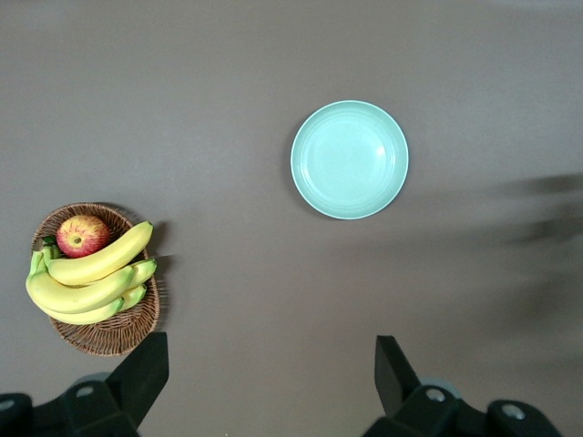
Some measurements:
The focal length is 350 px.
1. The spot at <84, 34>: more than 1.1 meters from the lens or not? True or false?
False
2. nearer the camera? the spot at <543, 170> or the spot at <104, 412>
The spot at <104, 412>
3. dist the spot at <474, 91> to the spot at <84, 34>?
About 0.671 meters
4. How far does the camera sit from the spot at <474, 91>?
About 0.605 meters
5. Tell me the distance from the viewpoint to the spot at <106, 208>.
About 0.599 meters
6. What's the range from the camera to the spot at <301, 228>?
About 0.634 meters
